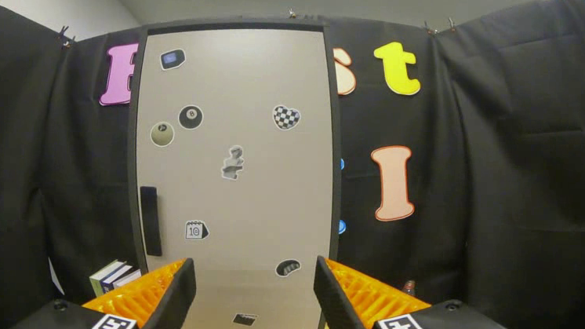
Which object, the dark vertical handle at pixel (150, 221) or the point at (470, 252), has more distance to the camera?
The point at (470, 252)

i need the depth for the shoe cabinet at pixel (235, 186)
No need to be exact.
41 centimeters

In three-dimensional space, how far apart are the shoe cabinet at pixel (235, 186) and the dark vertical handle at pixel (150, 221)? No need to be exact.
16 centimeters

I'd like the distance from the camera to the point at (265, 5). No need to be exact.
250 centimeters

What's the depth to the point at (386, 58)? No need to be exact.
97 centimeters

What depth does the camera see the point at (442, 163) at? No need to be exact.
88 centimeters

